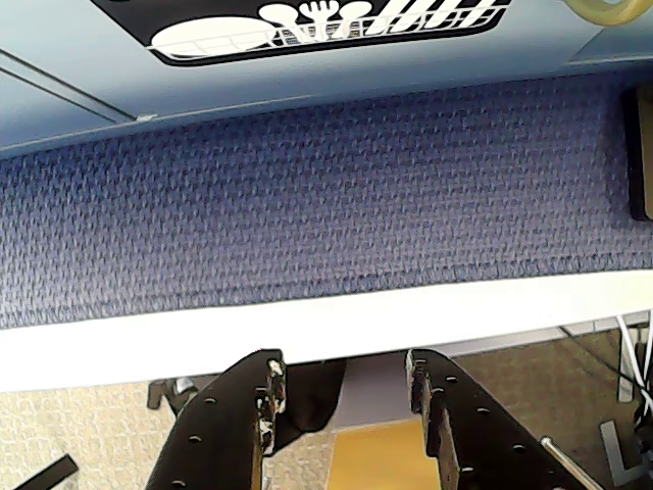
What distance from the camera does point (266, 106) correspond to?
0.274 m

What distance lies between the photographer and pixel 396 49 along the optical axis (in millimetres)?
224

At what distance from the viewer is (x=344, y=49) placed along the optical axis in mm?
218

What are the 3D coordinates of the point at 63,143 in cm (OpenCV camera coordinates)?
(-12.1, -4.2, 27.6)

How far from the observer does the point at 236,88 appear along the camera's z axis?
9.72 inches

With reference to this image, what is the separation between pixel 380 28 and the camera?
0.664ft

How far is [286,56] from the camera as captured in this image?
8.62 inches

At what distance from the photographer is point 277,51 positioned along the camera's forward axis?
21.3 cm

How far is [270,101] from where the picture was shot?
27.2 cm

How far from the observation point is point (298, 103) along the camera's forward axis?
271 millimetres
